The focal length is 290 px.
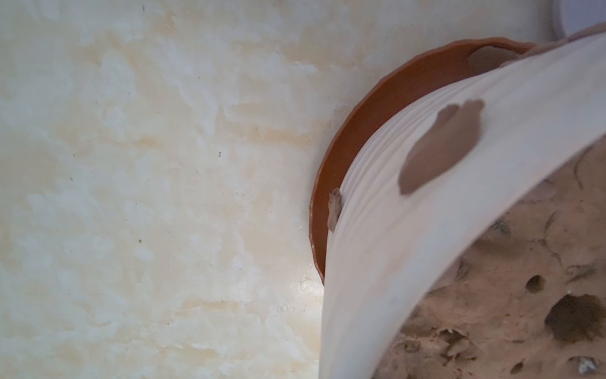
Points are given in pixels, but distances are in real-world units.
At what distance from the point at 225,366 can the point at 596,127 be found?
0.297 m

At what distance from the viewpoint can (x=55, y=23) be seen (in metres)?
0.201

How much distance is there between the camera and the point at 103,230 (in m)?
0.234

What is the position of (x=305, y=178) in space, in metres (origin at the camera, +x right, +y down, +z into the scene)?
(0.003, -0.006, 0.215)

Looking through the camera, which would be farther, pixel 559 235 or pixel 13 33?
pixel 13 33

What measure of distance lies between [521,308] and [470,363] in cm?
2.8

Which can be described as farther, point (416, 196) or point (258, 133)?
point (258, 133)

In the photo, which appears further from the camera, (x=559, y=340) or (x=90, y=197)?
(x=90, y=197)

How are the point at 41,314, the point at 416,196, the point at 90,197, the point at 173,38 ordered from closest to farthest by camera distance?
1. the point at 416,196
2. the point at 173,38
3. the point at 90,197
4. the point at 41,314

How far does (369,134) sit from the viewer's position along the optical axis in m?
0.197

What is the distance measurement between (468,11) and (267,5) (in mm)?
123

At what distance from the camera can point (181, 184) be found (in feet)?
0.725

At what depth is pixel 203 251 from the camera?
23.4cm

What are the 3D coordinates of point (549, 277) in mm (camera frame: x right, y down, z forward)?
(93, 31, 102)

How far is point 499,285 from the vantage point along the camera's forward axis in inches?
4.00

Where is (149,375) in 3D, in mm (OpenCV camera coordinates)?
(-146, 167, 270)

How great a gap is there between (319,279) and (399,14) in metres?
0.181

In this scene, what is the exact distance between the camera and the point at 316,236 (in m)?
0.218

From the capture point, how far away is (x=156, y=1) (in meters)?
0.195

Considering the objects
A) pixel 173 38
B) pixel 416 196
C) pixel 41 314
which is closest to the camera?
pixel 416 196

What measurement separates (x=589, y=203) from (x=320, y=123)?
147mm

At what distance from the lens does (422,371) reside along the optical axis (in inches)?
4.21
